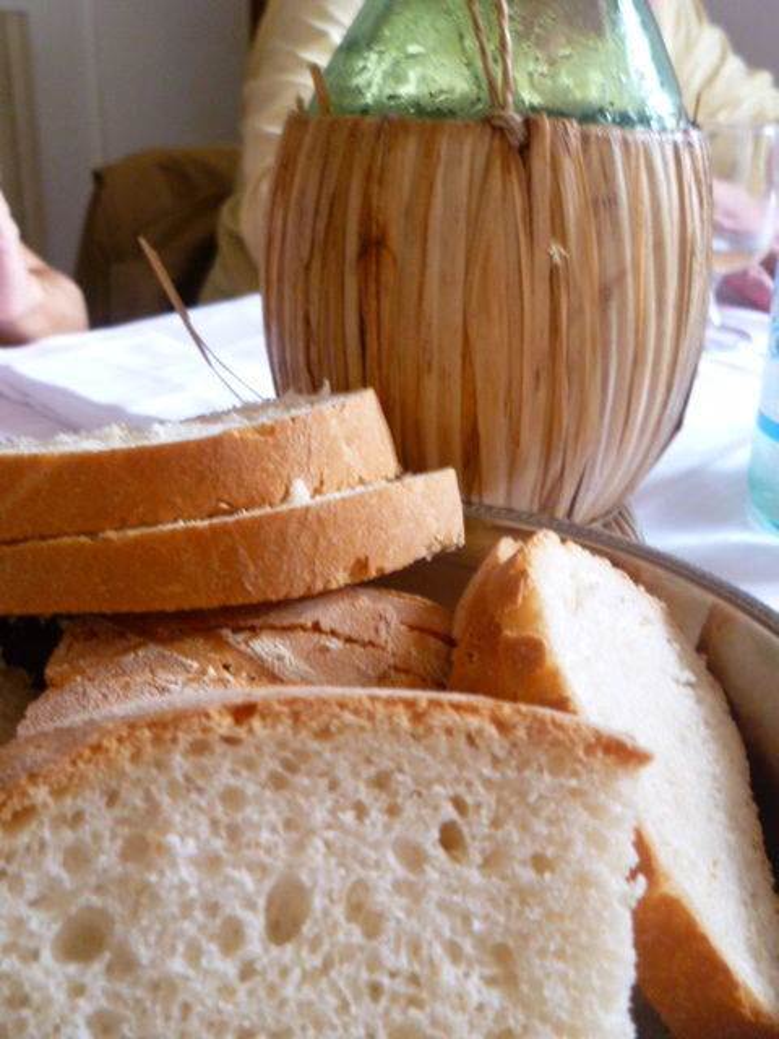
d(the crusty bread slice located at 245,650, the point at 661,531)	22.4 centimeters
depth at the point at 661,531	58.6 centimeters
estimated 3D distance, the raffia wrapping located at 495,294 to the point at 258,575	11.9 centimeters
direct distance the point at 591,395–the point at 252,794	19.1 centimeters
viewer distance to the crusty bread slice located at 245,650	41.5 centimeters
